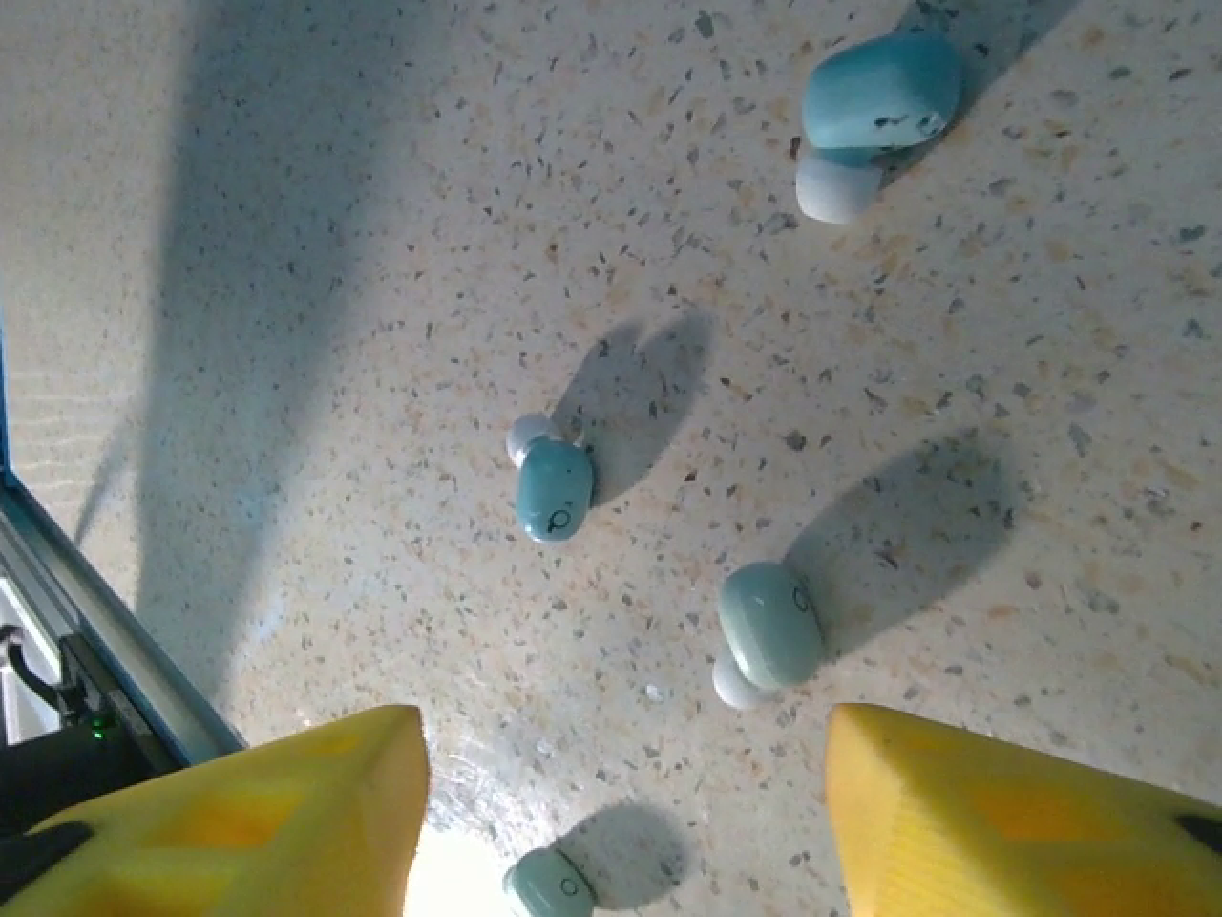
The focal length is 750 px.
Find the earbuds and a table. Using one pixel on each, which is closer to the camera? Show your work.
Earbuds: pixel (768, 627), depth ≈ 12.0 cm
Table: pixel (289, 230), depth ≈ 23.0 cm
Depths: 12.0 < 23.0
Answer: earbuds
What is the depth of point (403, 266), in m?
0.20
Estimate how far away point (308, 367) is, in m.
0.23
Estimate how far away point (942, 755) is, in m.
0.07
